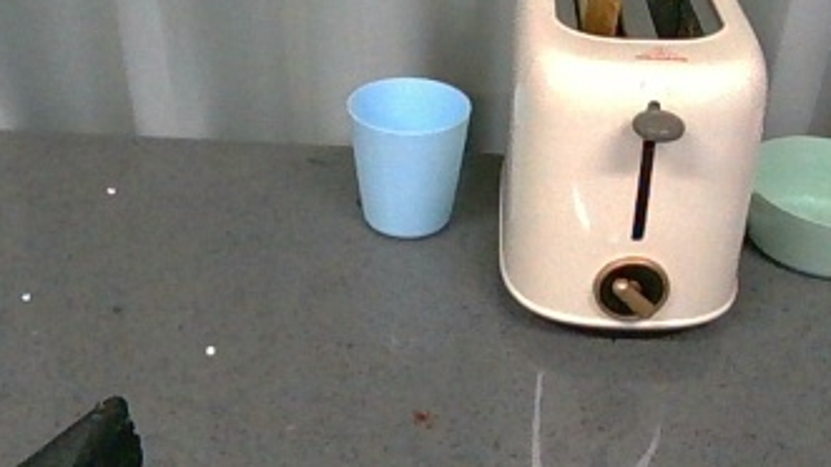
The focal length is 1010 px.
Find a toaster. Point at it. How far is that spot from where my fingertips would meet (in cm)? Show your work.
Where the fingertips would meet: at (546, 437), depth ≈ 10.2 cm
Toaster: at (636, 124), depth ≈ 47.5 cm
Forward = object depth - fingertip depth = 47.5 - 10.2 = 37.3 cm
Right of the fingertips ≈ 7.5 cm
Down from the fingertips ≈ -6.9 cm
Total distance = √(forward² + right² + down²) = √(37.3² + 7.5² + (-6.9)²) = 38.7 cm
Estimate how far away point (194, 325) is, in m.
0.574
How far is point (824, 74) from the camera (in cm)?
72.8
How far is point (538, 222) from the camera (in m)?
0.540
